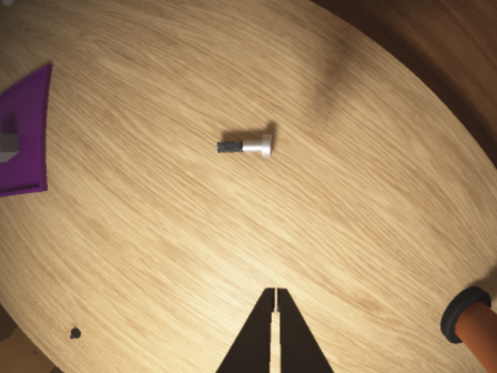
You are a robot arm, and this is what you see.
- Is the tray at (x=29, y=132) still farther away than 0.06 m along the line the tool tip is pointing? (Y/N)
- Y
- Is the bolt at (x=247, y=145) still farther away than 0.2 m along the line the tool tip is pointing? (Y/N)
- N
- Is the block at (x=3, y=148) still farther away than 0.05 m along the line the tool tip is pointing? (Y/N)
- Y
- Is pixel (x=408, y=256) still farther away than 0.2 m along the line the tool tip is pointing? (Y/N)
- N
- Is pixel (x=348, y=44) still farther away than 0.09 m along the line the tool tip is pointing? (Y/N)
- Y
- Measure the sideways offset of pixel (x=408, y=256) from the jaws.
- 0.156 m right
